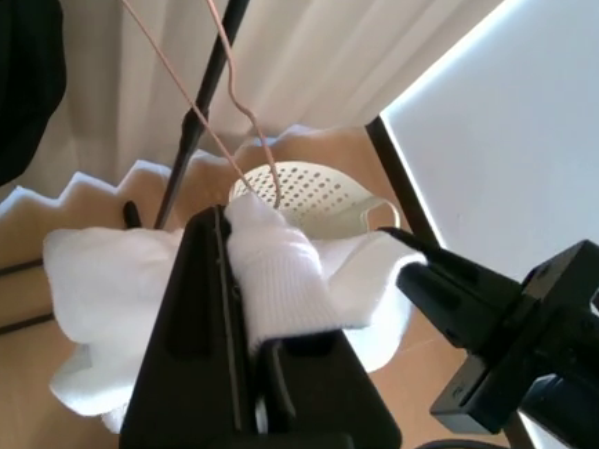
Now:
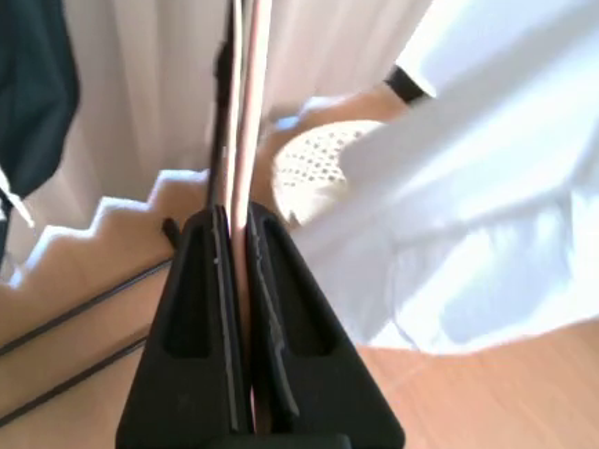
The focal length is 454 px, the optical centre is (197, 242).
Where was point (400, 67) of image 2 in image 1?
[382, 118]
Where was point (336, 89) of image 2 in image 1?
[318, 123]
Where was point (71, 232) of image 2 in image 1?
[39, 198]
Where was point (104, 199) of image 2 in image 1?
[77, 174]
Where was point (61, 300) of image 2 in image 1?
[14, 255]
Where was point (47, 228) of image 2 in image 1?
[17, 189]
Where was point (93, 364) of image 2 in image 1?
[30, 320]
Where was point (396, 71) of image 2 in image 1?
[377, 120]
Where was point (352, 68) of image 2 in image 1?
[337, 110]
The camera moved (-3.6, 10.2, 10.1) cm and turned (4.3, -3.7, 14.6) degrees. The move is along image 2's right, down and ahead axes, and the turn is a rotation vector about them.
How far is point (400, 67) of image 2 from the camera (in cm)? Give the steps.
Same point in image 1: (382, 118)
Lens distortion: small
Corrected for the turn = (382, 118) rotated by (-4.3, 3.7, -14.6) degrees = (379, 105)
Shift in y = 105 - 67 = 38 px
Pixels from centre = 105 - 242 = -137 px
Depth = (focal length × move down - pixels from centre × move ahead) / shift = (454 × 10.2 - (-137) × 10.1) / 38 = (4630.8 - (-1383.7)) / 38 = 6014.5 / 38 = 158.3 cm
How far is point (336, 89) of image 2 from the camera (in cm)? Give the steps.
Same point in image 1: (318, 123)
Lens distortion: small
Corrected for the turn = (318, 123) rotated by (-4.3, 3.7, -14.6) degrees = (317, 127)
Shift in y = 127 - 89 = 38 px
Pixels from centre = 127 - 242 = -115 px
Depth = (focal length × move down - pixels from centre × move ahead) / shift = (454 × 10.2 - (-115) × 10.1) / 38 = (4630.8 - (-1161.5)) / 38 = 5792.3 / 38 = 152.4 cm
